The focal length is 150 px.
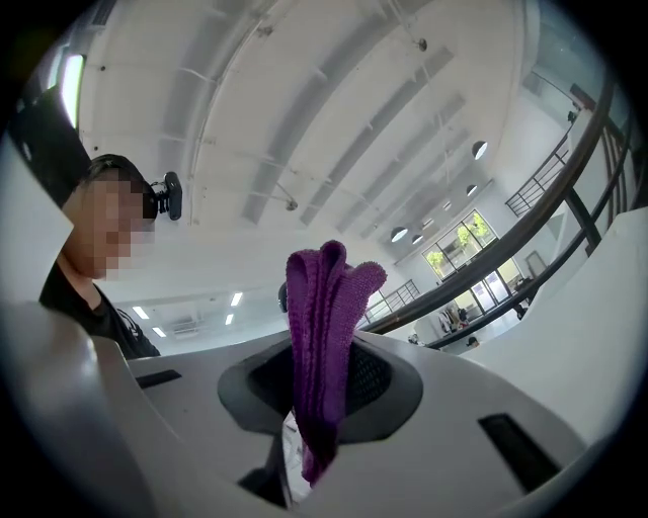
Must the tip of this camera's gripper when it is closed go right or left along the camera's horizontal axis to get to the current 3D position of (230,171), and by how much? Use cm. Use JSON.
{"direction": "left", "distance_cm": 147.6}

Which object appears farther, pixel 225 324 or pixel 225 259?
pixel 225 324

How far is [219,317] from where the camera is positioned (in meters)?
5.483

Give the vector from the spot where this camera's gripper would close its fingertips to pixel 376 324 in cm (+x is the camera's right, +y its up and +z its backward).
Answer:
(29.8, -31.7, -66.7)

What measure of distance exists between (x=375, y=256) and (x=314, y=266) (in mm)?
6802

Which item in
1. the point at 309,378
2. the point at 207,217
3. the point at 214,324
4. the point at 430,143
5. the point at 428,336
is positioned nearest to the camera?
the point at 309,378

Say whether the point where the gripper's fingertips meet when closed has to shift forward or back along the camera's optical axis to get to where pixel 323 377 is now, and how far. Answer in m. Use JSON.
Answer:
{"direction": "back", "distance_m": 0.039}

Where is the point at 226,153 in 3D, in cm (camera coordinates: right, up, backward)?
(-142.5, 153.2, -178.2)

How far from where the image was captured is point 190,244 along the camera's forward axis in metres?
2.142

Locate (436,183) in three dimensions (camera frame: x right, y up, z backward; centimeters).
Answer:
(457.7, 294.6, -496.7)

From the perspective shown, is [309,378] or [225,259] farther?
[225,259]

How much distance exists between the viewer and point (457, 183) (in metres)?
4.874

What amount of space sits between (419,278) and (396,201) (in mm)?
4091

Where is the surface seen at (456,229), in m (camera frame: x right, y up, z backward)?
(6.262, 1.303, -5.803)

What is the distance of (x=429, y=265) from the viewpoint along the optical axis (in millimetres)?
6527

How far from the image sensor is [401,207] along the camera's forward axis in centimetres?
551.1

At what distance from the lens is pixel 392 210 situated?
532.3 centimetres

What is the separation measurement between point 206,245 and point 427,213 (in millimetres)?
7458

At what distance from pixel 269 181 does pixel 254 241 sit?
1.270m

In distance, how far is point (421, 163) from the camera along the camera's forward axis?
156.14 inches

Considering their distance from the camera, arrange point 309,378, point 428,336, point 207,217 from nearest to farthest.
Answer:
point 309,378 < point 207,217 < point 428,336

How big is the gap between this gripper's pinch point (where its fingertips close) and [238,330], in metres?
7.801

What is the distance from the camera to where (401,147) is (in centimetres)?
336.4

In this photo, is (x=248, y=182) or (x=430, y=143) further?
(x=430, y=143)

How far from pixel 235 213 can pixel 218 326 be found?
560.3 centimetres

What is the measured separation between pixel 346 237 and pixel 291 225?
2407mm

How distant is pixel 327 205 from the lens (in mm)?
4098
